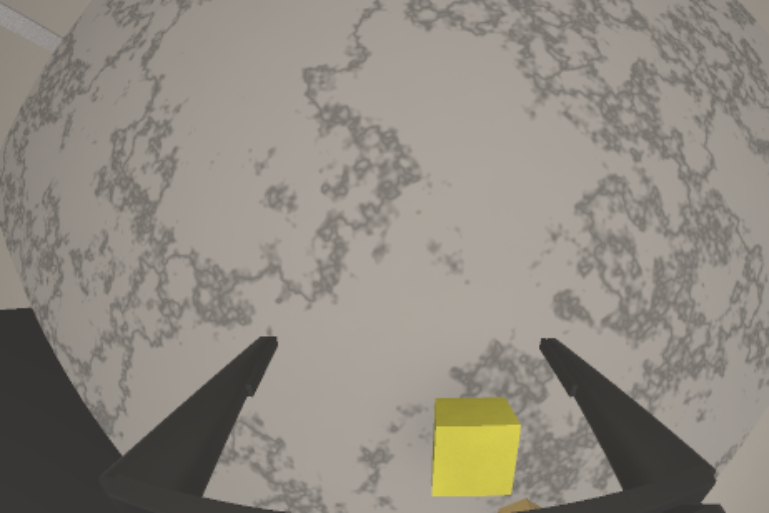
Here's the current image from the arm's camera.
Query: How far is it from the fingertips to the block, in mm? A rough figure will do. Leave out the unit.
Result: 76
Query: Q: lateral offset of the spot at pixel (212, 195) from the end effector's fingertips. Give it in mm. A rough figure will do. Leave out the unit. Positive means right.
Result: -123
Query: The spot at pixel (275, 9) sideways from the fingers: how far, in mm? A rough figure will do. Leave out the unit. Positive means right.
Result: -92
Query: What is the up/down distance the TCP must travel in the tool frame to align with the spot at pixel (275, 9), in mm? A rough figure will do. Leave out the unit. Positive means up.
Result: 173
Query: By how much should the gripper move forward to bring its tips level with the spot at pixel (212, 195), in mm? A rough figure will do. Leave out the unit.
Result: 114
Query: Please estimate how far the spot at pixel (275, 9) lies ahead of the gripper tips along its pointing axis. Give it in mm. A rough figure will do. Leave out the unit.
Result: 161
